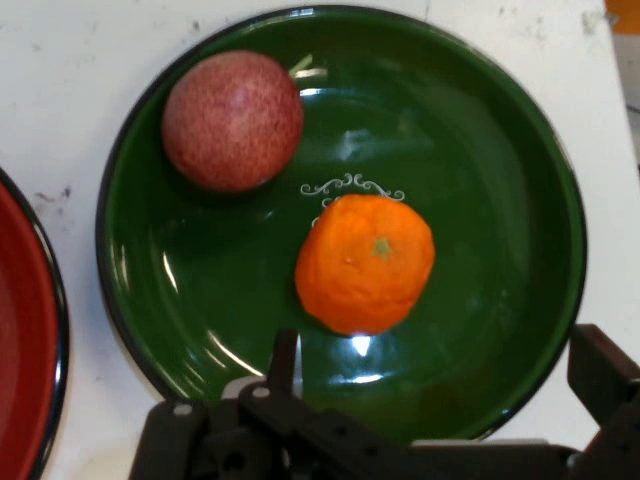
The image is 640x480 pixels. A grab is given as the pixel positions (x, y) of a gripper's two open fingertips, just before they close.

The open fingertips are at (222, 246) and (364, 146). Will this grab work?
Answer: No

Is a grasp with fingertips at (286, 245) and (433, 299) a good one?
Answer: Yes

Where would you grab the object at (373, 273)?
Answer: [[288, 229], [432, 313]]

